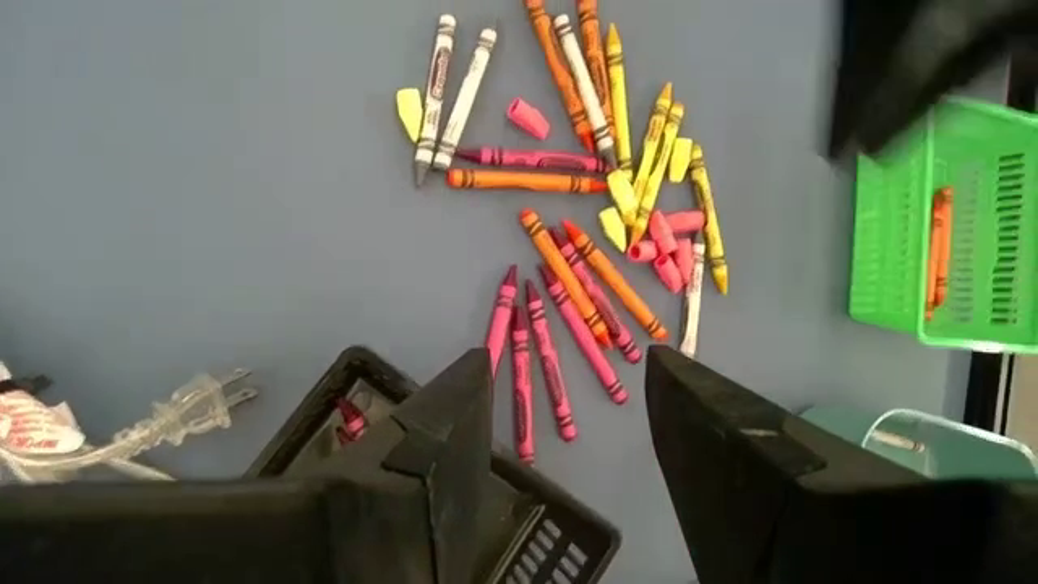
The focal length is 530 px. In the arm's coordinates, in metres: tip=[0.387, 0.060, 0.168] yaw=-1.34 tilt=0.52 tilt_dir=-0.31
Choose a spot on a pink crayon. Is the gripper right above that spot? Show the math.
Pink crayon: pixel (581, 333)
Going straight down, the gripper lands at: (443, 350)
Offset right in the picture ≈ 0.076 m
Offset up in the picture ≈ 0.009 m
Picture right, in the arm's axes = (cos(yaw), sin(yaw)) = (cos(-1.34), sin(-1.34)) = (0.229, -0.973)
Picture up, in the arm's axes = (-sin(yaw), cos(yaw)) = (0.973, 0.229)
Move = offset right · picture right + offset up · picture up = 0.076 · (0.229, -0.973) + 0.009 · (0.973, 0.229) = (0.026, -0.072) m
New position = tip + move = (0.387, 0.060) + (0.026, -0.072) = (0.413, -0.012) m
Length of the move = √(0.026² + (-0.072)²) = 0.077 m
Lined up (within 0.02 m)? 0.077 ≥ 0.02, so no
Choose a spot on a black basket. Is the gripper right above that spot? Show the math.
Black basket: pixel (549, 541)
Going straight down, the gripper lands at: (443, 350)
Offset right in the picture ≈ 0.053 m
Offset up in the picture ≈ -0.097 m
Picture right, in the arm's axes = (cos(yaw), sin(yaw)) = (cos(-1.34), sin(-1.34)) = (0.229, -0.973)
Picture up, in the arm's axes = (-sin(yaw), cos(yaw)) = (0.973, 0.229)
Move = offset right · picture right + offset up · picture up = 0.053 · (0.229, -0.973) + (-0.097) · (0.973, 0.229) = (-0.082, -0.074) m
New position = tip + move = (0.387, 0.060) + (-0.082, -0.074) = (0.305, -0.014) m
Length of the move = √((-0.082)² + (-0.074)²) = 0.110 m
Lined up (within 0.02 m)? 0.110 ≥ 0.02, so no
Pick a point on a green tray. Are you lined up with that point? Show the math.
Green tray: pixel (967, 151)
Going straight down, the gripper lands at: (443, 350)
Offset right in the picture ≈ 0.372 m
Offset up in the picture ≈ 0.140 m
Picture right, in the arm's axes = (cos(yaw), sin(yaw)) = (cos(-1.34), sin(-1.34)) = (0.229, -0.973)
Picture up, in the arm's axes = (-sin(yaw), cos(yaw)) = (0.973, 0.229)
Move = offset right · picture right + offset up · picture up = 0.372 · (0.229, -0.973) + 0.140 · (0.973, 0.229) = (0.221, -0.330) m
New position = tip + move = (0.387, 0.060) + (0.221, -0.330) = (0.608, -0.270) m
Length of the move = √(0.221² + (-0.330)²) = 0.397 m
Lined up (within 0.02 m)? 0.397 ≥ 0.02, so no
